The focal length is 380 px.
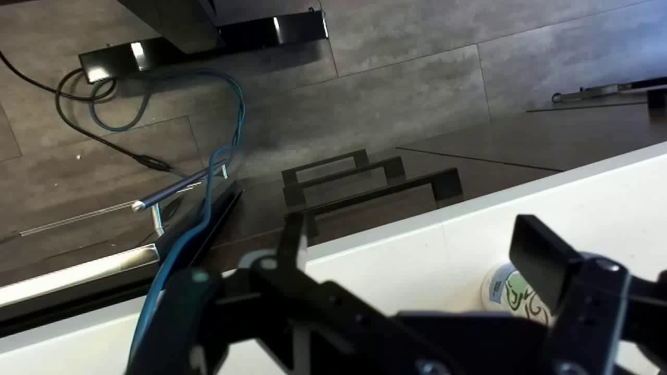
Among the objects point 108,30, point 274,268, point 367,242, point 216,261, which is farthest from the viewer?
point 108,30

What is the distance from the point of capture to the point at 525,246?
0.484 feet

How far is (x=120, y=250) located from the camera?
0.373m

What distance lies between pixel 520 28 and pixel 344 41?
56.5 centimetres

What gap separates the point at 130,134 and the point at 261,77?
0.410 m

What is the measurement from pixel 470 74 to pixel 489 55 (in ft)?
0.269

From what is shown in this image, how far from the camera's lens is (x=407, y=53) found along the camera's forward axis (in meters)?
1.166

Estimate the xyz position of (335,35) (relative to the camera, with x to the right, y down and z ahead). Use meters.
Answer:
(-0.003, -0.455, 1.128)

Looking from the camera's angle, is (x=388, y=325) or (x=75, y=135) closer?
(x=388, y=325)

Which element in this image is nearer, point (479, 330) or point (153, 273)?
point (479, 330)

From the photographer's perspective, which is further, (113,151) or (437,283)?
(113,151)

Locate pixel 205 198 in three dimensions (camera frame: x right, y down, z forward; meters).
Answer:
(-0.214, 0.016, 0.626)

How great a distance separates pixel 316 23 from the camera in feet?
3.448

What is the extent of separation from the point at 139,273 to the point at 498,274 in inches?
13.11

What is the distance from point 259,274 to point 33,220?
131.0cm

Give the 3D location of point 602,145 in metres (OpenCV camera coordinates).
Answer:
(0.340, -0.055, 0.489)

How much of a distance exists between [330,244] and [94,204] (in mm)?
1032

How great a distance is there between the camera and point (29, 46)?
102.8 centimetres

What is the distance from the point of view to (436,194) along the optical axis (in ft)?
1.566

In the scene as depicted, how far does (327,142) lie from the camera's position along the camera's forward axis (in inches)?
46.21

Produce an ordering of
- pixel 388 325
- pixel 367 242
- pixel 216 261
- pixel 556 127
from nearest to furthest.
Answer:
1. pixel 388 325
2. pixel 367 242
3. pixel 216 261
4. pixel 556 127

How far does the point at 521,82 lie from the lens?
1231mm

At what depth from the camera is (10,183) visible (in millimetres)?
1078
